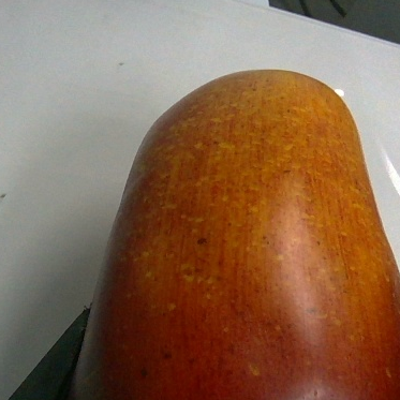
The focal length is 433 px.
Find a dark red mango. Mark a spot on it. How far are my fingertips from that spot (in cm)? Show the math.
Where the fingertips would meet: at (222, 327), depth ≈ 10.0 cm
Dark red mango: at (263, 285), depth ≈ 5.9 cm
Ahead = object depth − fingertip depth = 5.9 − 10.0 = -4.1 cm
Right of the fingertips ≈ 0.2 cm
Down from the fingertips ≈ -1.5 cm
Straight-line distance = √(ahead² + right² + down²) = √((-4.1)² + 0.2² + (-1.5)²) = 4.4 cm
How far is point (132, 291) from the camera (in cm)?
6.3
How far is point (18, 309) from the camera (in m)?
0.12
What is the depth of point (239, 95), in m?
0.08
